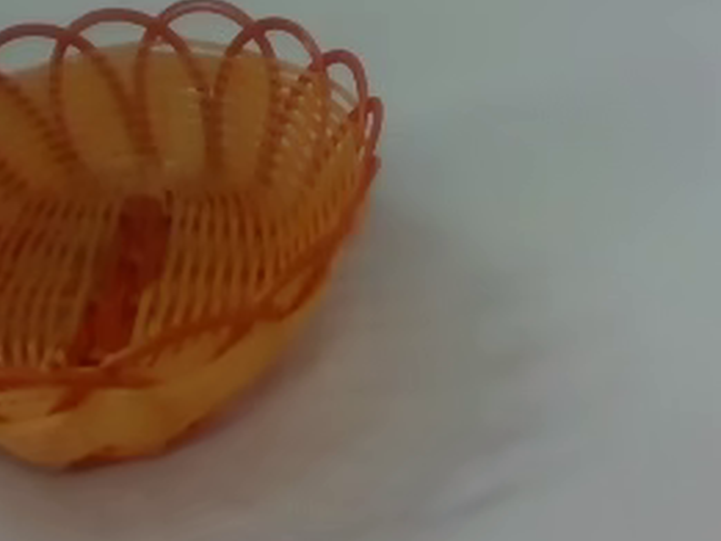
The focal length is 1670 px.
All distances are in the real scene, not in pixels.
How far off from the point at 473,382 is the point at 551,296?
1.63 inches

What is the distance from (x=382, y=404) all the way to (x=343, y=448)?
1.8 centimetres

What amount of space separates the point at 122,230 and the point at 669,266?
0.14 meters

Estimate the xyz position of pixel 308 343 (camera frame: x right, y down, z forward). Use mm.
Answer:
(-13, 18, 408)

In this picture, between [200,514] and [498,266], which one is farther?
[498,266]

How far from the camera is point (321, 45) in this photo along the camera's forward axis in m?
0.56

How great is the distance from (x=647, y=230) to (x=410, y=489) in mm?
123

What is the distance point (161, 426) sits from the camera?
36.5 centimetres

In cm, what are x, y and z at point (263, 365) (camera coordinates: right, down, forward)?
(-2.1, 2.1, 37.4)

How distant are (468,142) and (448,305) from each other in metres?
0.09

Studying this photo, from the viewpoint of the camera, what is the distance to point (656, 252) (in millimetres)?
440

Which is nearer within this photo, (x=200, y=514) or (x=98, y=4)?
(x=200, y=514)

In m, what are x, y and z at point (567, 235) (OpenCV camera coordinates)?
(0.054, -0.009, 0.447)

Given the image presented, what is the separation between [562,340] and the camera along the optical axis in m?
0.41

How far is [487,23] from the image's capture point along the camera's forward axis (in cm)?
56.9

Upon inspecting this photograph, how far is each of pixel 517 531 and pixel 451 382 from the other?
0.173 ft

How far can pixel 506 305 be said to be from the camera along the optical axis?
0.42 metres

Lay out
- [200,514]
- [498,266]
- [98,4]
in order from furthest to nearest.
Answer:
[98,4] → [498,266] → [200,514]

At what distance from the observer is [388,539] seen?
0.35m

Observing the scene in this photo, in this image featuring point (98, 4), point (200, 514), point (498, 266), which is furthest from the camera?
point (98, 4)

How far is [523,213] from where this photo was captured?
45.8cm

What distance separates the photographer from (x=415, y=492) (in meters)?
0.36

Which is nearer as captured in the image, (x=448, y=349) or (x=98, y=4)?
(x=448, y=349)
